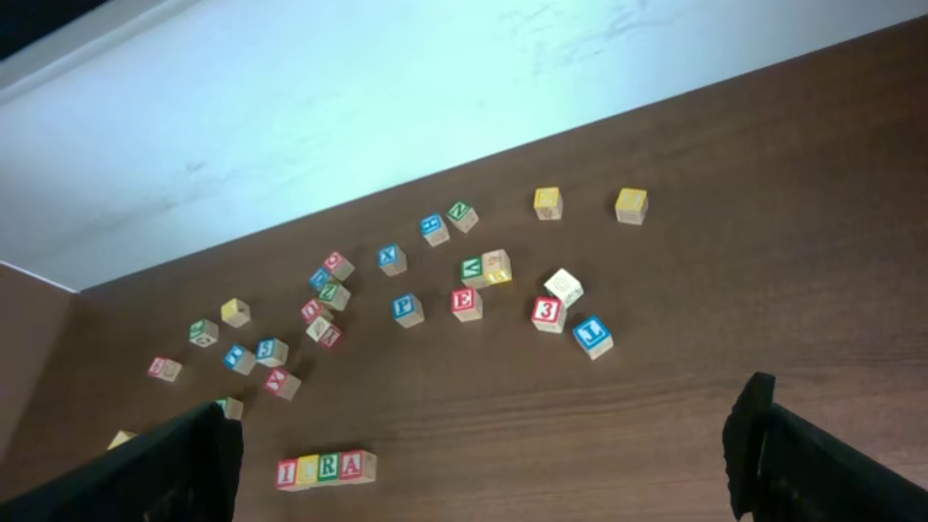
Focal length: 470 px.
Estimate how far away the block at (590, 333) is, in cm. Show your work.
Actual size ≈ 3.8 cm
Edges: (583, 322), (604, 351)
Size in the image = √((604 − 583)² + (351 − 322)²) = 36 px
Depth = focal length × actual size ÷ size in the image = 470 × 3.8 ÷ 36 = 49.6 cm
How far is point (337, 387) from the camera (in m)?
0.633
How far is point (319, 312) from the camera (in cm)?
67.6
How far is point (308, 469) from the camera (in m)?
0.554
